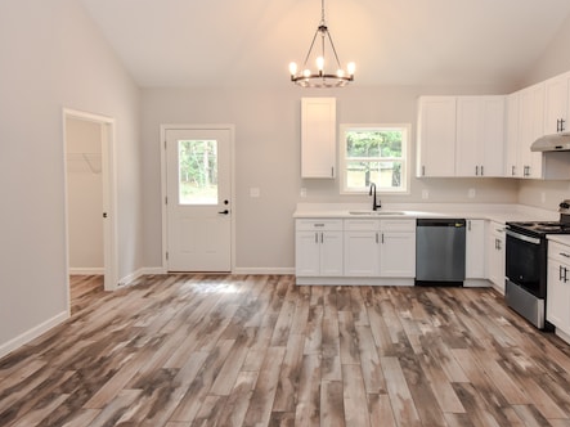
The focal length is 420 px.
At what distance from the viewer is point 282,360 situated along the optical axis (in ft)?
11.0

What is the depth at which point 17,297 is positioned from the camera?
3.75 metres

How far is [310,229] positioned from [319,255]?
0.35 meters

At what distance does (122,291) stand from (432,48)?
16.0 feet

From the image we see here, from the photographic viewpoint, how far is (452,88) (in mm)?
5556

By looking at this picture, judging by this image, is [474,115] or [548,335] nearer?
[548,335]

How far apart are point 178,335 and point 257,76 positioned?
344 centimetres

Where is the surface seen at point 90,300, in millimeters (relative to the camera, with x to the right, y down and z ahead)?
(-2212, 984, 5045)

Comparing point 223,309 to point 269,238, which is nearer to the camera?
point 223,309

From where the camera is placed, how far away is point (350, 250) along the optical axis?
5.32m

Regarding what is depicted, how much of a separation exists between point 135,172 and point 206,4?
99.7 inches

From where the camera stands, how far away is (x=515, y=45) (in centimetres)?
477

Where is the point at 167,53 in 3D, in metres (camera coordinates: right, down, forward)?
(-1.47, -2.03, 5.28)

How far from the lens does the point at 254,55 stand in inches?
206

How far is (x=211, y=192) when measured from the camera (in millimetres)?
6029

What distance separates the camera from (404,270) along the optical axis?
5.26 meters

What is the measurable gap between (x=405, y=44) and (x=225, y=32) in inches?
85.8

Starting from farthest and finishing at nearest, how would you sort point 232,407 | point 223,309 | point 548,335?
1. point 223,309
2. point 548,335
3. point 232,407

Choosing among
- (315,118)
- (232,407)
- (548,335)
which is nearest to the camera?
(232,407)

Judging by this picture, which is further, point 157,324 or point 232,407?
point 157,324

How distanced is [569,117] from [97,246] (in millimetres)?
6084

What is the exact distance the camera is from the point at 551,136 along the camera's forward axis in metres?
3.96

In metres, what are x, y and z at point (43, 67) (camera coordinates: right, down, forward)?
(-2.20, -1.34, 3.93)
